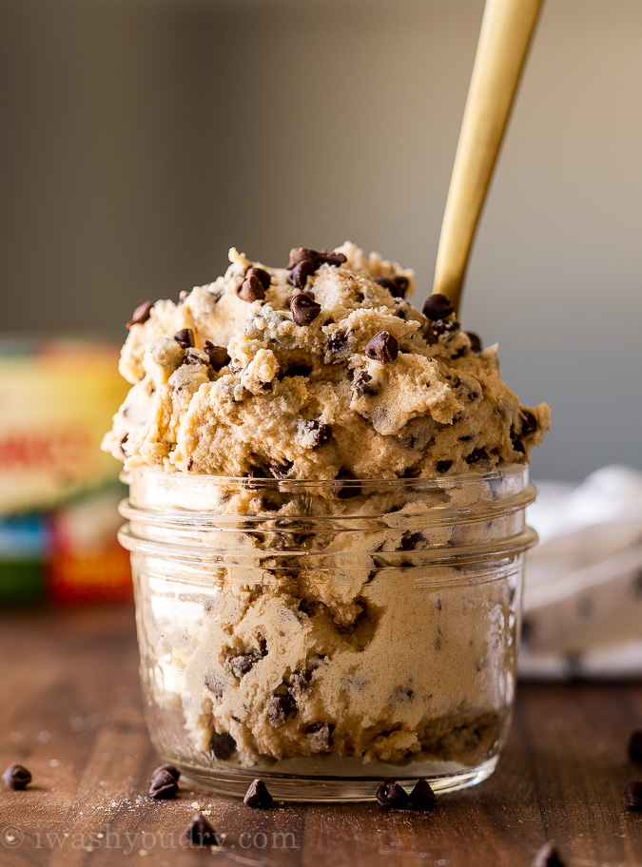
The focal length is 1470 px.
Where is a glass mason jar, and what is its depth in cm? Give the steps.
Position in the image: (328, 626)
Endpoints: (137, 623), (516, 631)
Size in pixels = sqrt((516 - 137)^2 + (631 - 623)^2) = 379 px
Actual size: about 7.8 cm
Distance = focal length * actual size / size in pixels = 1470 * 7.8 / 379 = 30.3 cm
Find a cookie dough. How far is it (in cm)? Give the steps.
Position in the image: (340, 581)
Endpoints: (290, 254), (362, 760)
Size in pixels = sqrt((362 - 290)^2 + (760 - 254)^2) = 511 px
Actual size: about 10.5 cm
Distance = focal length * actual size / size in pixels = 1470 * 10.5 / 511 = 30.2 cm
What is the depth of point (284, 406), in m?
0.297
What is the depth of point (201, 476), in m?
0.302
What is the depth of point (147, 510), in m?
0.321
